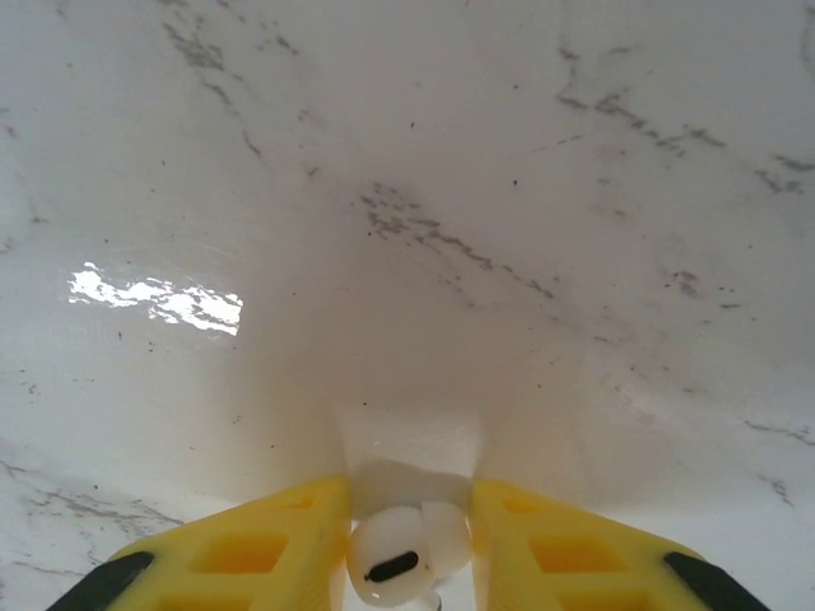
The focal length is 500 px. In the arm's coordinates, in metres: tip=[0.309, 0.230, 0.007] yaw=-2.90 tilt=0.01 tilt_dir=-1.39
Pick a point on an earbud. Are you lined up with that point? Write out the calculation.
Earbud: pixel (403, 547)
Spot straight below the gripper: (409, 500)
Error right in the image: about -0.001 m
Error up in the image: about -0.001 m
Image right, in the arm's axes = (cos(yaw), sin(yaw)) = (cos(-2.90), sin(-2.90)) = (-0.971, -0.239)
Image up, in the arm's axes = (-sin(yaw), cos(yaw)) = (0.239, -0.971)
Move = error right * image right + error up * image up = -0.001 * (-0.971, -0.239) + (-0.001) * (0.239, -0.971) = (0.001, 0.001) m
New position = tip + move = (0.309, 0.230) + (0.001, 0.001) = (0.310, 0.231) m
Length of the move = sqrt(0.001^2 + 0.001^2) = 0.001 m
Lined up (within 0.02 m)? 0.001 < 0.02, so yes
